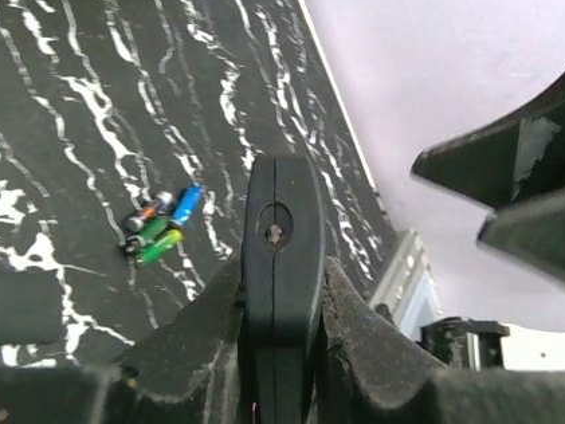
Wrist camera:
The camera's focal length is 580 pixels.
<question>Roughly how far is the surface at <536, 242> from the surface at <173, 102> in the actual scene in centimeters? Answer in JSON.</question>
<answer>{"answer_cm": 31.9}</answer>
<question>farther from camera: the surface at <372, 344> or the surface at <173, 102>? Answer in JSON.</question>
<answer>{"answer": "surface at <173, 102>"}</answer>
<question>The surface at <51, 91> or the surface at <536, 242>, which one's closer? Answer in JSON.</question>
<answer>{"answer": "surface at <536, 242>"}</answer>
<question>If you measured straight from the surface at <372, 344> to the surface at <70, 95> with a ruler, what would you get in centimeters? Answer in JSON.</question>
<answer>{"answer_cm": 33.8}</answer>
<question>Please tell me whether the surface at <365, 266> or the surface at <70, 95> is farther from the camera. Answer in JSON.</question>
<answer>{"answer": "surface at <365, 266>"}</answer>
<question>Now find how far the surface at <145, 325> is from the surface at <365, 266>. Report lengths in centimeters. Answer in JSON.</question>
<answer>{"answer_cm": 37.2}</answer>
